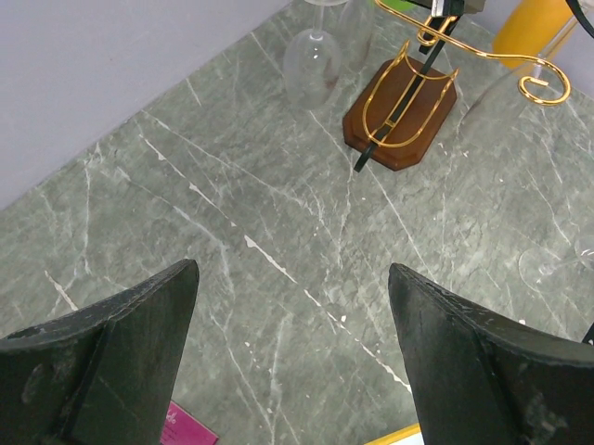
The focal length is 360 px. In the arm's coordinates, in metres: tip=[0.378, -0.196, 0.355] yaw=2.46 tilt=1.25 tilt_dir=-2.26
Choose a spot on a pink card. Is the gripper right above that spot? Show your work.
Pink card: pixel (182, 430)
Where the gripper would land: (289, 339)
Gap right in the picture ~ -0.124 m
Gap up in the picture ~ -0.104 m
Picture right, in the arm's axes = (cos(yaw), sin(yaw)) = (cos(2.46), sin(2.46)) = (-0.777, 0.630)
Picture up, in the arm's axes = (-sin(yaw), cos(yaw)) = (-0.630, -0.777)
Move = gap right * picture right + gap up * picture up = -0.124 * (-0.777, 0.630) + (-0.104) * (-0.630, -0.777) = (0.162, 0.003) m
Goal = tip + move = (0.378, -0.196) + (0.162, 0.003) = (0.540, -0.193) m
Distance to move = sqrt(0.162**2 + 0.003**2) = 0.162 m
Lined up (within 0.02 m)? 0.162 >= 0.02, so no
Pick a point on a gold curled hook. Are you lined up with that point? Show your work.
Gold curled hook: pixel (563, 76)
Where the gripper would land: (289, 339)
Gap right in the picture ~ 0.220 m
Gap up in the picture ~ 0.189 m
Picture right, in the arm's axes = (cos(yaw), sin(yaw)) = (cos(2.46), sin(2.46)) = (-0.777, 0.630)
Picture up, in the arm's axes = (-sin(yaw), cos(yaw)) = (-0.630, -0.777)
Move = gap right * picture right + gap up * picture up = 0.220 * (-0.777, 0.630) + 0.189 * (-0.630, -0.777) = (-0.290, -0.008) m
Goal = tip + move = (0.378, -0.196) + (-0.290, -0.008) = (0.088, -0.204) m
Distance to move = sqrt((-0.290)**2 + (-0.008)**2) = 0.290 m
Lined up (within 0.02 m)? 0.290 >= 0.02, so no
